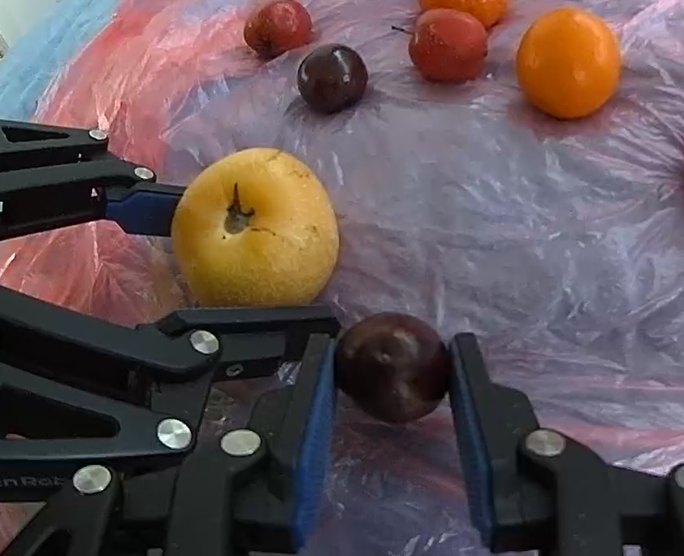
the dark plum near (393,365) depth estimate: 4 inches
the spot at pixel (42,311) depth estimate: 4 inches
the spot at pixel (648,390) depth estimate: 4 inches
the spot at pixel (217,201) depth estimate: 6 inches
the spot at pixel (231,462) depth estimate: 3 inches
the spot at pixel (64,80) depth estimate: 10 inches
